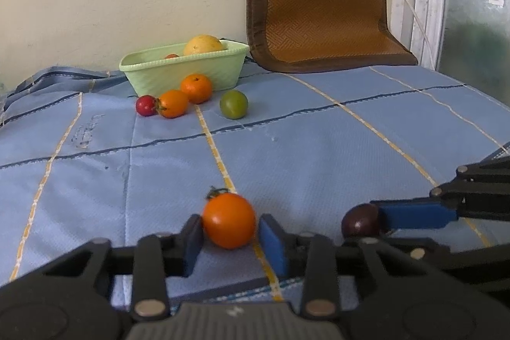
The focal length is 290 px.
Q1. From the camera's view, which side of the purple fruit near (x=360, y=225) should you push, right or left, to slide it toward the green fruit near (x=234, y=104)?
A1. right

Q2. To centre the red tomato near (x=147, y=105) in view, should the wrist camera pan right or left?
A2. left

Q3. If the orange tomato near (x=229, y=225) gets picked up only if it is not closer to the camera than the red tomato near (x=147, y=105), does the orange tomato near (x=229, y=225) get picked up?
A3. no

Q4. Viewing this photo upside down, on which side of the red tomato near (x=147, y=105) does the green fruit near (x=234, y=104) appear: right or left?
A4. left

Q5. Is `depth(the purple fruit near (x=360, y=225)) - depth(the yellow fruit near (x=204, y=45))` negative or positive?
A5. negative

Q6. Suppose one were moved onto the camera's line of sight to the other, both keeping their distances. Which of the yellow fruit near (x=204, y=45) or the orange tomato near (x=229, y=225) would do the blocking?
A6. the orange tomato

